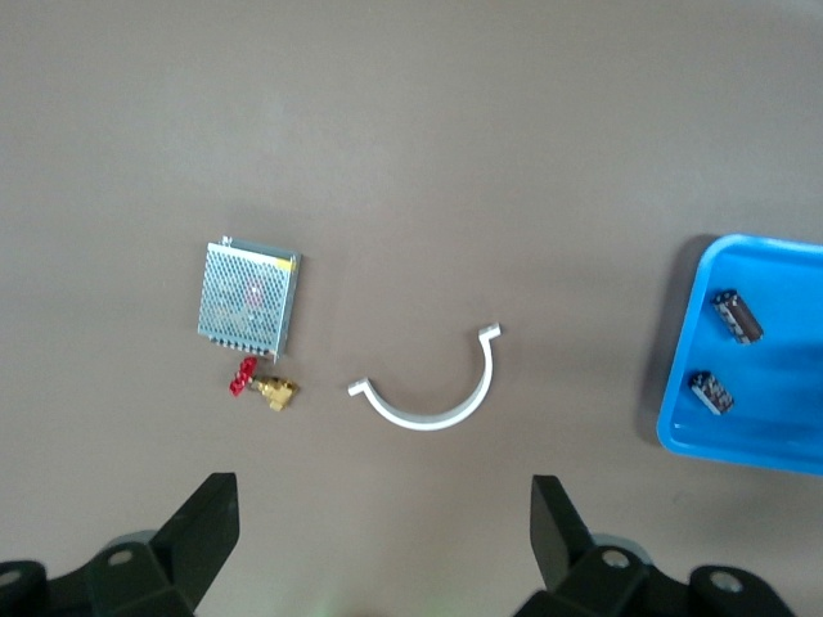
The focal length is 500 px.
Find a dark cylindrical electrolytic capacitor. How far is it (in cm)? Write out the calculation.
Pixel: (736, 314)
Endpoints: (721, 291), (753, 341)
Apparent size = √((753 − 721)² + (341 − 291)²) = 59 px
True size ≈ 6.5 cm
Depth = focal length × true size / apparent size = 500 × 6.5 / 59 = 55.1 cm
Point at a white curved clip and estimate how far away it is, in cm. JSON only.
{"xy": [409, 420], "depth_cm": 61.7}
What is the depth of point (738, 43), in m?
0.52
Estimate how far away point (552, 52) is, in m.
0.54
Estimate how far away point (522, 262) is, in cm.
58.6
